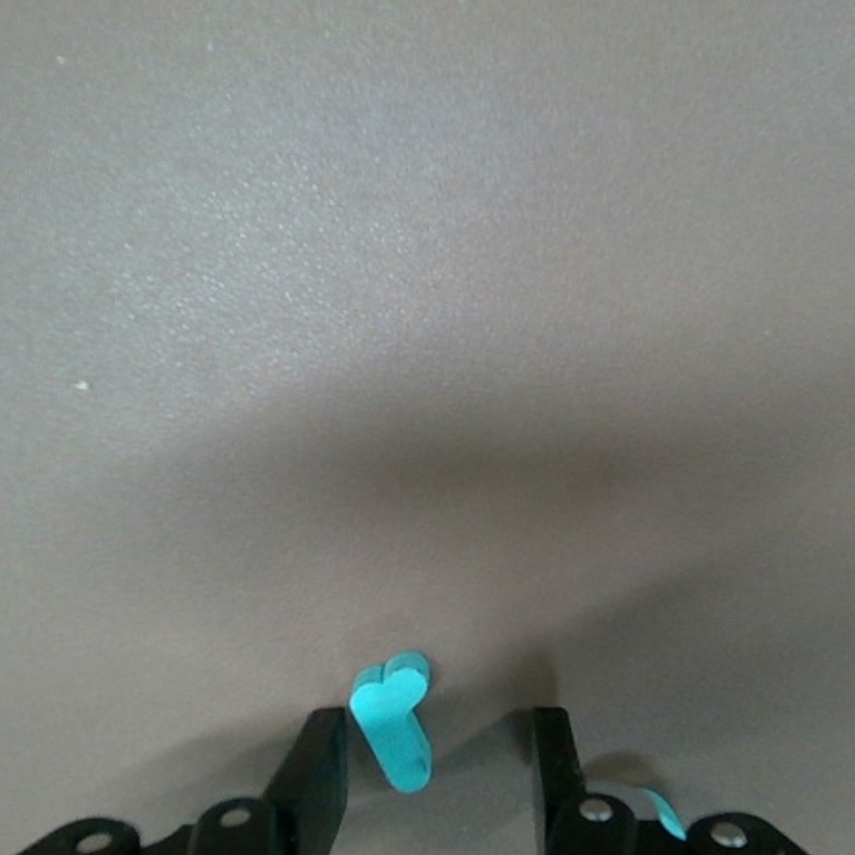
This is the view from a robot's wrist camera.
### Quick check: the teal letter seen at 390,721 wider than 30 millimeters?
No

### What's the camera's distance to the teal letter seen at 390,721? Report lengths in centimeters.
15.0 centimeters

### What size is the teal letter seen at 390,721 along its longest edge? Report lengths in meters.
0.027 meters

